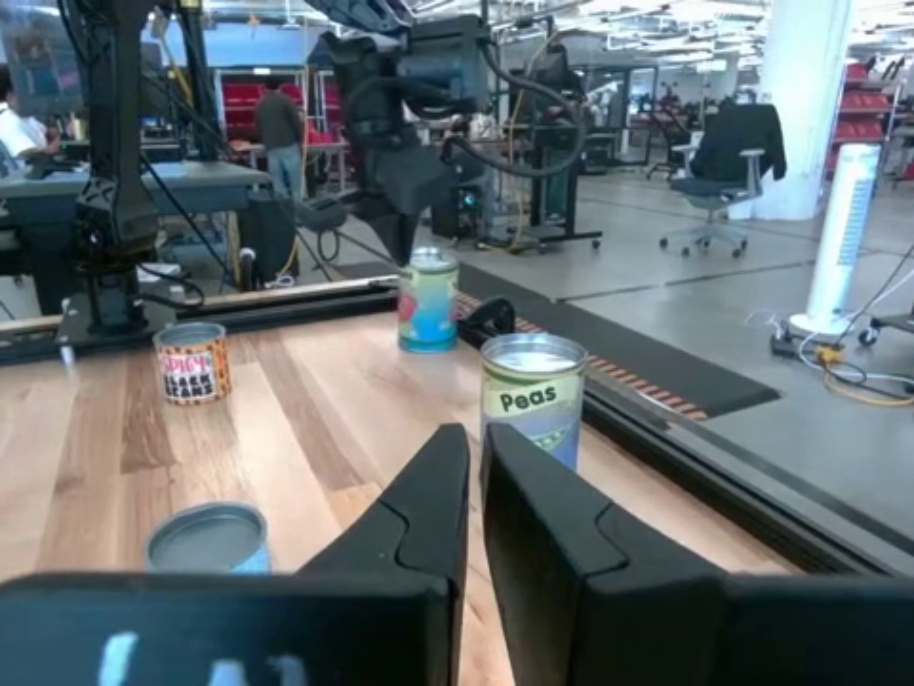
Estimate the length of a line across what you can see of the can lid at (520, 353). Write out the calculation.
Physical size: about 6.7 cm
Opposite edges: (482, 353), (585, 353)
Size in pixels = 585 - 482 = 103 px
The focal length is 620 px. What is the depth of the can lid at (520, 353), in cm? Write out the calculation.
Distance from the camera = focal length * physical size / size in pixels = 620 * 6.7 / 103 = 40.3 cm
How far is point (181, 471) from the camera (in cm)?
46.2
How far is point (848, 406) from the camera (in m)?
2.312
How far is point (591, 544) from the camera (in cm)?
6.4
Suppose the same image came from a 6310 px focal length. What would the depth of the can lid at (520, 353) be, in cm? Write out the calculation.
Distance from the camera = focal length * physical size / size in pixels = 6310 * 6.7 / 103 = 410.5 cm
